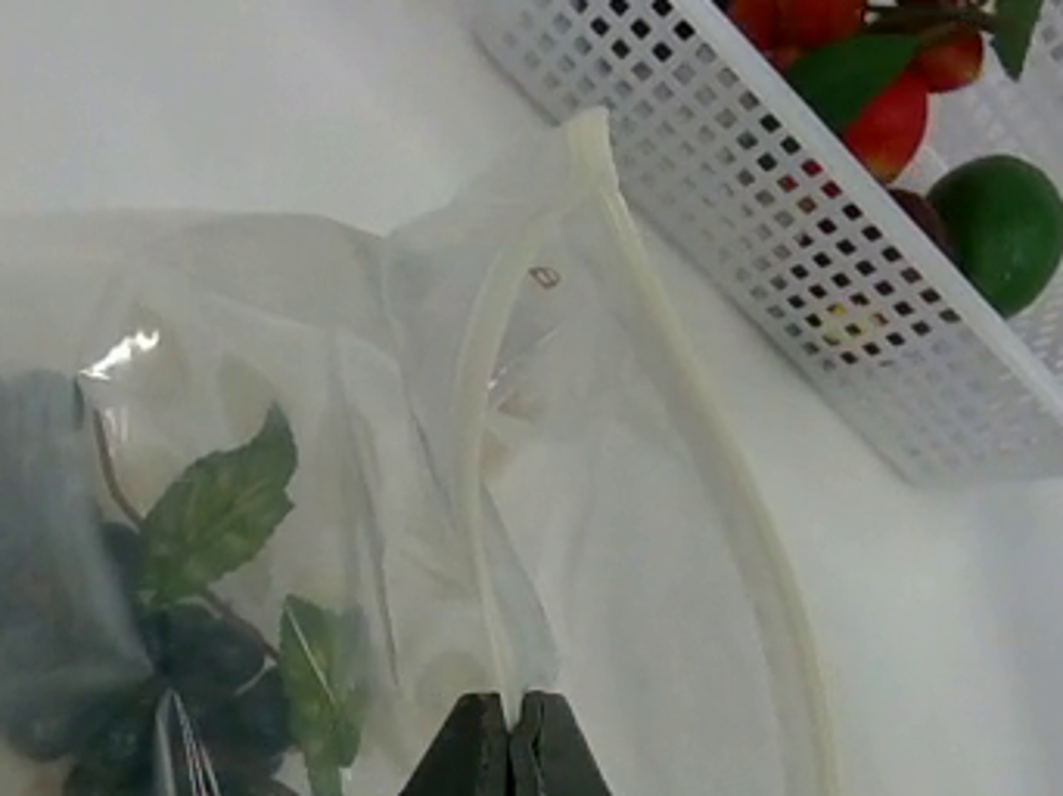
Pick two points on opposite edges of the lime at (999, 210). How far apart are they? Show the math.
True size: about 6.5 cm
Endpoints: (975, 162), (1041, 293)
Size in the image = sqrt((1041 - 975)^2 + (293 - 162)^2) = 147 px
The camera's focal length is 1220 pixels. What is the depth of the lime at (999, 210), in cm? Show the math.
Distance = focal length * true size / size in the image = 1220 * 6.5 / 147 = 53.9 cm
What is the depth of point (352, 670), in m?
0.369
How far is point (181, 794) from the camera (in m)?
0.346
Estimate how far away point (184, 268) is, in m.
0.384
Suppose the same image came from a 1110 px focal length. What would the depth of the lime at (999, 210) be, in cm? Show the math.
Distance = focal length * true size / size in the image = 1110 * 6.5 / 147 = 49.1 cm
